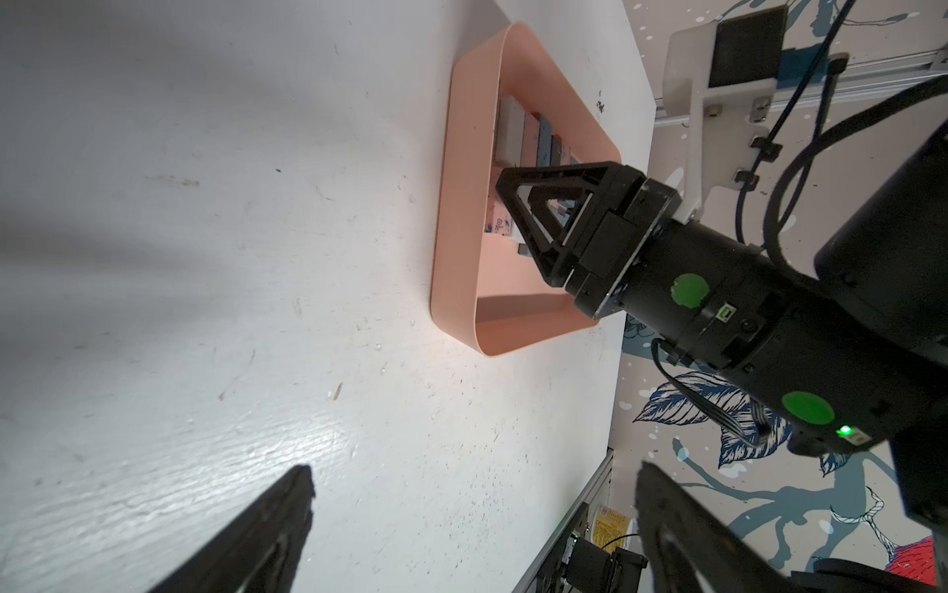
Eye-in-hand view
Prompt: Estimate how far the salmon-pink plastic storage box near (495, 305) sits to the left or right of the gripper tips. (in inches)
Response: right 0.8

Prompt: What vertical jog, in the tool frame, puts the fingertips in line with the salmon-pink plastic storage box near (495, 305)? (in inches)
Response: down 2.0

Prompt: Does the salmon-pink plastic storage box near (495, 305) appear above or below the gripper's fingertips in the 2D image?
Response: above

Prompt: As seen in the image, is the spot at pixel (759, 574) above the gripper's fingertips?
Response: no

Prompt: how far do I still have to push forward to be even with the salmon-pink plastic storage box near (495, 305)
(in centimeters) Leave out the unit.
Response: 18.3

